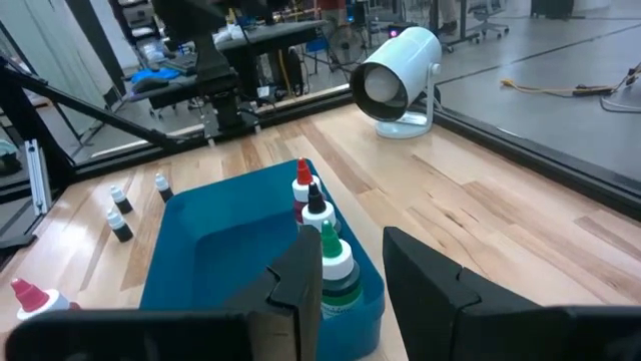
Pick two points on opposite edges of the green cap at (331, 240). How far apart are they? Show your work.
Real size ~ 2.3 cm
Opposite edges: (330, 223), (332, 256)
Size in pixels = sqrt((332 - 330)**2 + (256 - 223)**2) = 33 px
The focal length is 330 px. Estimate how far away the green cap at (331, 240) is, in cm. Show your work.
Distance = focal length * real size / size in pixels = 330 * 2.3 / 33 = 23.0 cm
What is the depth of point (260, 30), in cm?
138.5
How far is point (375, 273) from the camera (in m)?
0.244
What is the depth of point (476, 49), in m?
4.056
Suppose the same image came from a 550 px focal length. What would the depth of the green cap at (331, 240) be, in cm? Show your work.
Distance = focal length * real size / size in pixels = 550 * 2.3 / 33 = 38.3 cm
